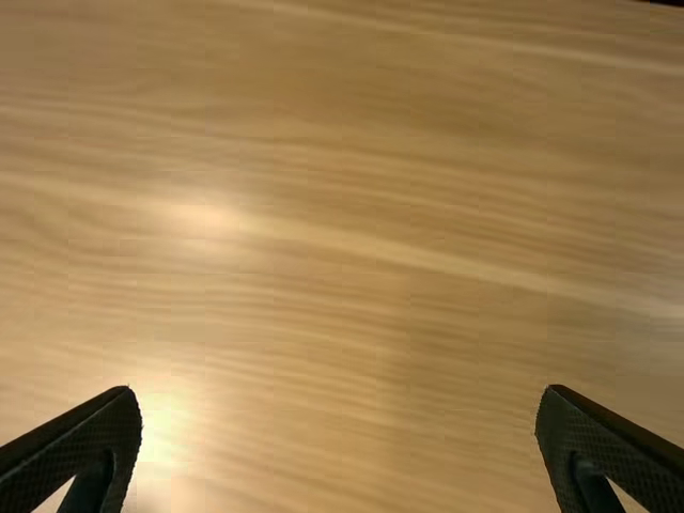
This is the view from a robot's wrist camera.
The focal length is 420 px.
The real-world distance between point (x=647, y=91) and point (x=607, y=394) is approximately 8.2 inches.
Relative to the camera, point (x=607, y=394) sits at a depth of 9.2 inches.
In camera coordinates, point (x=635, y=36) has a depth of 11.5 inches.
